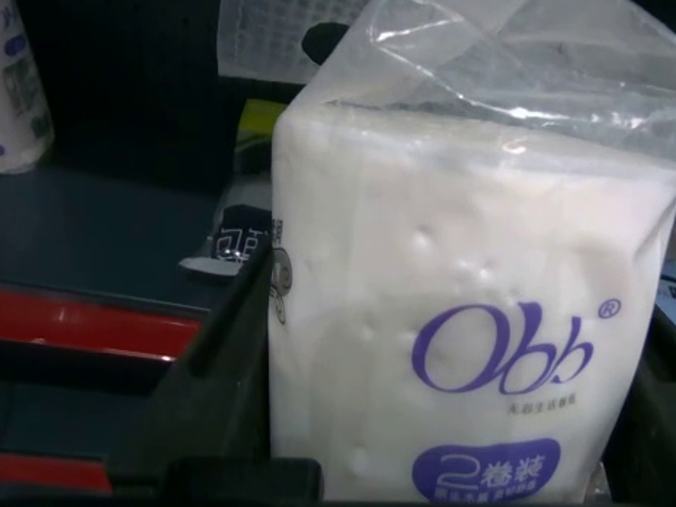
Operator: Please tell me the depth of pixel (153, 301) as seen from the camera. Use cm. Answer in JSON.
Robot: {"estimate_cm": 38.9}
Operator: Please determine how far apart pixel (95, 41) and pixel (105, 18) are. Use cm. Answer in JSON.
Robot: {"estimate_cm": 3.1}
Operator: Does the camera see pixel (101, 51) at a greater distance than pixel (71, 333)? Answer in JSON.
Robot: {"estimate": true}
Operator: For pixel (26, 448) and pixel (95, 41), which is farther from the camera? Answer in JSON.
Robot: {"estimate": "pixel (26, 448)"}
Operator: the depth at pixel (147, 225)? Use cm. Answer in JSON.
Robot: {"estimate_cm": 43.2}
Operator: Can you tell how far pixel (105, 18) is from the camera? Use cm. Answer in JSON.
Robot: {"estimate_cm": 51.2}
